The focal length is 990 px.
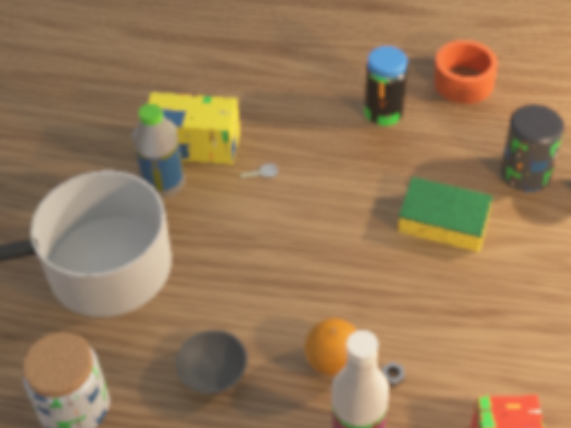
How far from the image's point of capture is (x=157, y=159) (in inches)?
53.44

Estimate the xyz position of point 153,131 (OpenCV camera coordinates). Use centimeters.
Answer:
(-17.8, -11.2, 133.2)

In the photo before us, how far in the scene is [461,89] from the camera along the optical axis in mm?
1498

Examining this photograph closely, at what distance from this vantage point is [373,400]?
3.429ft

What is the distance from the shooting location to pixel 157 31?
64.79 inches

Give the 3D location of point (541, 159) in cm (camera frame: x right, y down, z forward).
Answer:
(34.9, -7.4, 135.0)

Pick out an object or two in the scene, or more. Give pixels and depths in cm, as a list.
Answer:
- jar (65, 384): 111.8 cm
- box (201, 126): 140.5 cm
- bowl (212, 360): 125.1 cm
- can (532, 146): 133.1 cm

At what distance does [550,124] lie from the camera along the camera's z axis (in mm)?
1339

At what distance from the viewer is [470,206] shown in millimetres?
1349

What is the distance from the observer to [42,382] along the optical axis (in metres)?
1.120

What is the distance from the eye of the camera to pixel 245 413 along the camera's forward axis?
3.969ft

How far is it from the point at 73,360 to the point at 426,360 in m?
0.429
